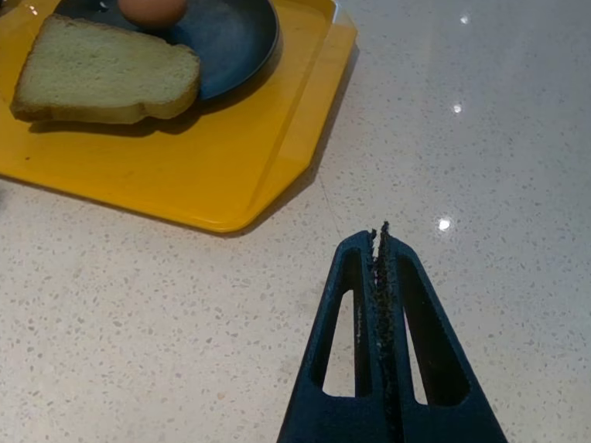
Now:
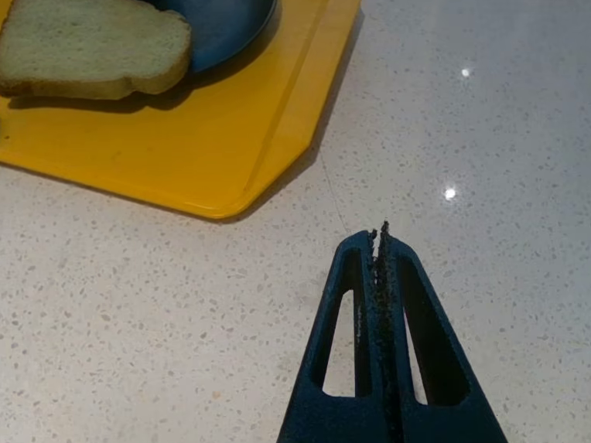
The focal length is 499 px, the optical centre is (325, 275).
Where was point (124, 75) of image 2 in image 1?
[138, 101]
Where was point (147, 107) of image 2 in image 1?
[158, 131]
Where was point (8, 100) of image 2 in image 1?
[29, 125]
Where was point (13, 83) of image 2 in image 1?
[35, 109]
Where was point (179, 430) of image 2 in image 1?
[185, 429]
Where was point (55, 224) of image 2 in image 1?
[70, 237]
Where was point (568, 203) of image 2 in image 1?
[551, 220]
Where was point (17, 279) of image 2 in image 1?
[34, 288]
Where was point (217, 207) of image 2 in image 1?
[223, 221]
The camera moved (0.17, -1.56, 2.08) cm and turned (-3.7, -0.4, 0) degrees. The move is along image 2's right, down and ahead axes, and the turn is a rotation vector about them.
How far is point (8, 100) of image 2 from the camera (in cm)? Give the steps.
Match in image 1: (29, 125)
Lens distortion: small
Corrected for the turn = (29, 125) rotated by (3.7, 0.4, 0) degrees = (27, 90)
Shift in x = 27 − 8 = 19 px
Pixels from centre = 27 − 325 = -298 px
Depth = (focal length × move right − pixels from centre × move ahead) ÷ shift = (499 × 0.17 − (-298) × 2.08) ÷ 19 = (84.83 − (-619.84)) ÷ 19 = 704.67 ÷ 19 = 37.1 cm
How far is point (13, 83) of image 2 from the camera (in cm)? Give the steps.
Match in image 1: (35, 109)
Lens distortion: small
Corrected for the turn = (35, 109) rotated by (3.7, 0.4, 0) degrees = (33, 73)
Shift in x = 33 − 13 = 20 px
Pixels from centre = 33 − 325 = -292 px
Depth = (focal length × move right − pixels from centre × move ahead) ÷ shift = (499 × 0.17 − (-292) × 2.08) ÷ 20 = (84.83 − (-607.36)) ÷ 20 = 692.19 ÷ 20 = 34.6 cm
